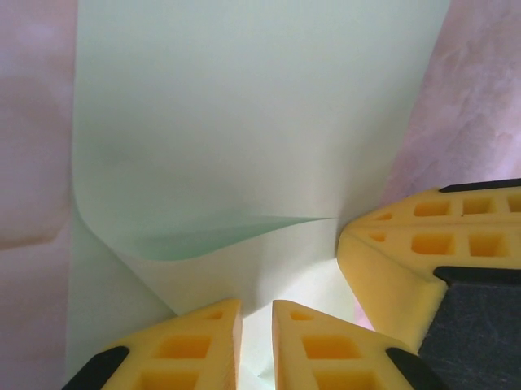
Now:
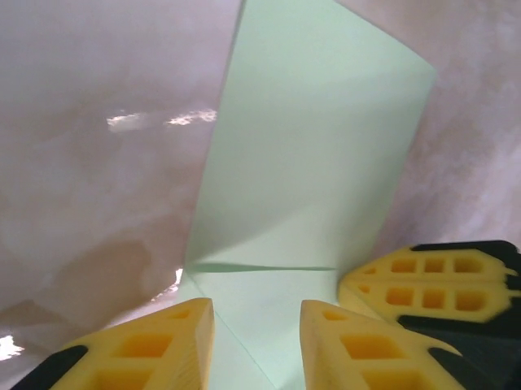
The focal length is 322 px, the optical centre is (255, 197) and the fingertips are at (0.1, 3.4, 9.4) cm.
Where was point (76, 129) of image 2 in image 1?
out of view
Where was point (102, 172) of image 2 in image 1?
out of view
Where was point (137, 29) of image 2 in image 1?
out of view
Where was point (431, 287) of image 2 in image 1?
[478, 230]
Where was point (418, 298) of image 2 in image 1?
[462, 245]
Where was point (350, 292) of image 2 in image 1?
[357, 242]
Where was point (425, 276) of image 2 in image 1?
[466, 219]
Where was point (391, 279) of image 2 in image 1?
[417, 225]
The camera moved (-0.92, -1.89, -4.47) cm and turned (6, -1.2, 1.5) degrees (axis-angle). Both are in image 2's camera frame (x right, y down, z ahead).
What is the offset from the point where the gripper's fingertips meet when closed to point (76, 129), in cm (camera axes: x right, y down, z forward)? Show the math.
In image 1: out of view, so can't triangulate
Depth by eye ≈ 7.9 cm
Right of the camera = (x - centre x) · depth / focal length = (76 - 255) · 7.9 / 322 = -4.4 cm
Down from the camera = (y - centre y) · depth / focal length = (129 - 197) · 7.9 / 322 = -1.7 cm
From the fingertips = (right, down, depth) - fingertips = (-4.4, -1.7, 7.9) - (0.1, 3.4, 9.4) = (-4.5, -5.1, -1.5) cm
Is that point where the fingertips would close? no
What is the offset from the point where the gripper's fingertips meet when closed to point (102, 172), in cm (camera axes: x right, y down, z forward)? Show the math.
In image 1: out of view, so can't triangulate
Depth by eye ≈ 8.4 cm
Right of the camera = (x - centre x) · depth / focal length = (102 - 255) · 8.4 / 322 = -4.0 cm
Down from the camera = (y - centre y) · depth / focal length = (172 - 197) · 8.4 / 322 = -0.7 cm
From the fingertips = (right, down, depth) - fingertips = (-4.0, -0.7, 8.4) - (0.1, 3.4, 9.4) = (-4.1, -4.1, -1.0) cm
Is that point where the fingertips would close? no
